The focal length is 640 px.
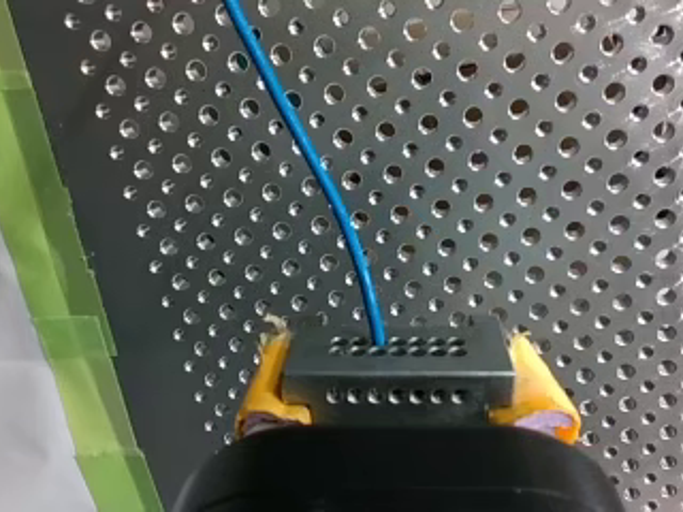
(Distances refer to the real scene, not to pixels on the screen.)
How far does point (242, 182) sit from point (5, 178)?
0.12 m

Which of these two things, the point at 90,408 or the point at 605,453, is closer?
the point at 605,453

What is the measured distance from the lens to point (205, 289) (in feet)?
1.11

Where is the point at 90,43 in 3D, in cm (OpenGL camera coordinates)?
(-11.1, 9.4, -29.9)

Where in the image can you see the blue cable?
(329,193)

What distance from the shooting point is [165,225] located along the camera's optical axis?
1.073 feet

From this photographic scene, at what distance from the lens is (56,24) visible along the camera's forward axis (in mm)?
299

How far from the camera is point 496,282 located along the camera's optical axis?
0.31 meters

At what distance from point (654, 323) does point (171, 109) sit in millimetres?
252

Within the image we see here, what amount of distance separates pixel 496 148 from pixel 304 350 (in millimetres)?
190

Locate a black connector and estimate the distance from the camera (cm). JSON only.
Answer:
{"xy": [398, 376], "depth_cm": 11.7}

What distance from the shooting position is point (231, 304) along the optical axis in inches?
13.34

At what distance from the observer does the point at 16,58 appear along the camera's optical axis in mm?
308

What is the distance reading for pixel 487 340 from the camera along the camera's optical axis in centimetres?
12.6

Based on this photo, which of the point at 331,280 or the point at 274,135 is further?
the point at 331,280

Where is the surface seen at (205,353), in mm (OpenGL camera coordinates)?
(-74, -53, -355)

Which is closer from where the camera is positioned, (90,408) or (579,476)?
(579,476)

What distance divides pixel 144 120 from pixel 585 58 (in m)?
0.20

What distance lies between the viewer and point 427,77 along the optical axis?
28.5cm
